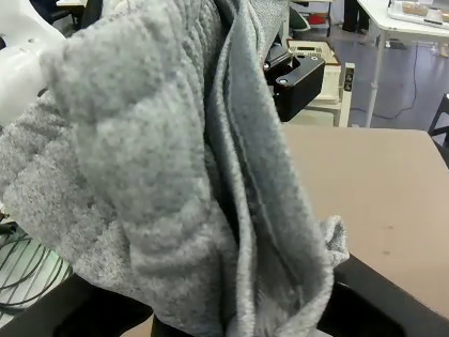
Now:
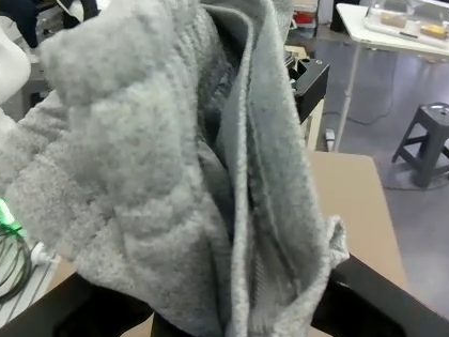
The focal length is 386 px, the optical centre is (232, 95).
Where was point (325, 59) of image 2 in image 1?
[341, 57]
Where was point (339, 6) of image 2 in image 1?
out of view
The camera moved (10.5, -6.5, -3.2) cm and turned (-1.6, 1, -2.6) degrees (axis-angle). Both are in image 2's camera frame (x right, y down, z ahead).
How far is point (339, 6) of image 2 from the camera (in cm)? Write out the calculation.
In image 1: out of view, so can't triangulate
Depth ≈ 206.6 cm
